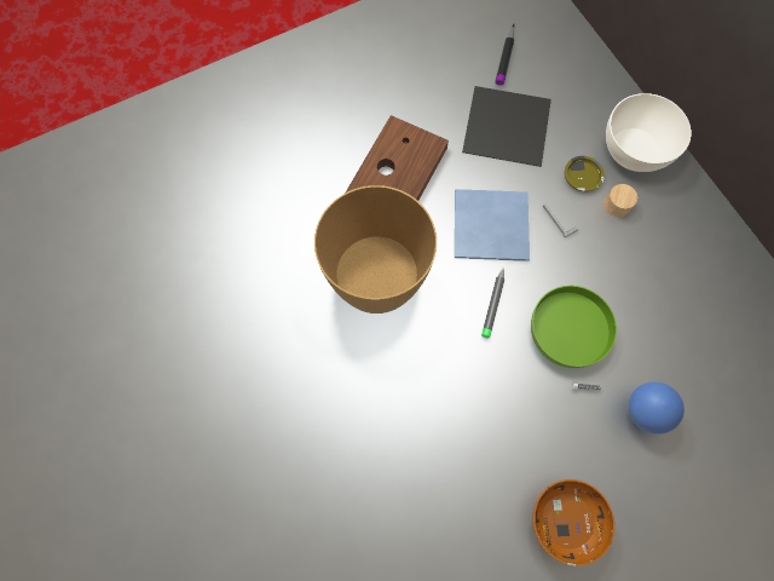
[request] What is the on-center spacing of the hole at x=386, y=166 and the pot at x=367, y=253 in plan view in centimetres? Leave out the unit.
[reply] 13.9
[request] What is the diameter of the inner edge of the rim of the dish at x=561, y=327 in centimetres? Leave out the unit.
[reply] 9.5
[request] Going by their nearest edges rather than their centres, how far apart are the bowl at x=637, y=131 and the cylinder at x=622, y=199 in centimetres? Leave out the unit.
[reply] 2.2
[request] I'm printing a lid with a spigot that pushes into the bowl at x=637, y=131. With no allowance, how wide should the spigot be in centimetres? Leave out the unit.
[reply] 9.7
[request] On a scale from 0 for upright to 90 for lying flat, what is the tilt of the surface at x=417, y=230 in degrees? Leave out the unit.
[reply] 9
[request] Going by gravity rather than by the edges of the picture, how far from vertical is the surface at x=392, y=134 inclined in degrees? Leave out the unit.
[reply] 90
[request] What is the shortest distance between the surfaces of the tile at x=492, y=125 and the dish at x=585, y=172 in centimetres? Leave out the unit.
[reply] 2.9
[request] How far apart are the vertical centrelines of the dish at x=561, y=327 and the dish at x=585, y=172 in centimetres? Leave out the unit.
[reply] 21.0
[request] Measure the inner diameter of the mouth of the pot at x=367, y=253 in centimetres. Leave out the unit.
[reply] 12.8
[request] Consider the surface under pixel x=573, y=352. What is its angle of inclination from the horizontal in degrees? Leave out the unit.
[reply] 0
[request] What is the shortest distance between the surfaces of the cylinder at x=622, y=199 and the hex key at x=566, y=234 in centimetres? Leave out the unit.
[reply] 4.8
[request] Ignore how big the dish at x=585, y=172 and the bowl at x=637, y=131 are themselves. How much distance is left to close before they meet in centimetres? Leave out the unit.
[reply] 1.7
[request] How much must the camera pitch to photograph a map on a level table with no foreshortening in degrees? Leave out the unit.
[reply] 19
